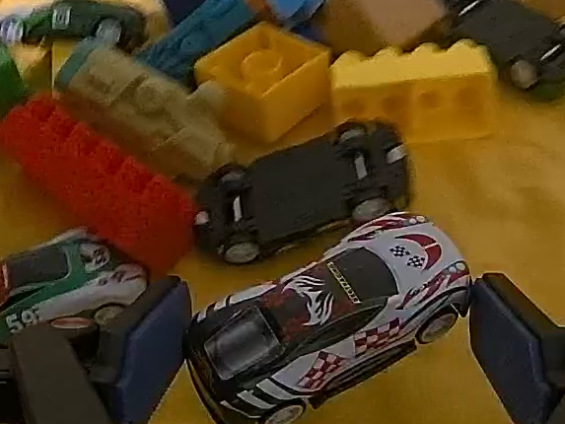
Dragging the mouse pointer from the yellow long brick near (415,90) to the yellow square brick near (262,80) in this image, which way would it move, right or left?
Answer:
left
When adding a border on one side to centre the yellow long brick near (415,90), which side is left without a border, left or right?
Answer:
left
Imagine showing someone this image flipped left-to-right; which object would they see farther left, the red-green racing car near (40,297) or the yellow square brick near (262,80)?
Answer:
the yellow square brick
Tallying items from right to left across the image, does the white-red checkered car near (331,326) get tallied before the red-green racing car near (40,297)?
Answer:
yes
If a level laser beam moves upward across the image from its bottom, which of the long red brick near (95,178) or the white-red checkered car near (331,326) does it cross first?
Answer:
the white-red checkered car
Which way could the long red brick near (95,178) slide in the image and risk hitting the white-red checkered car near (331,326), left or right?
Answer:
right
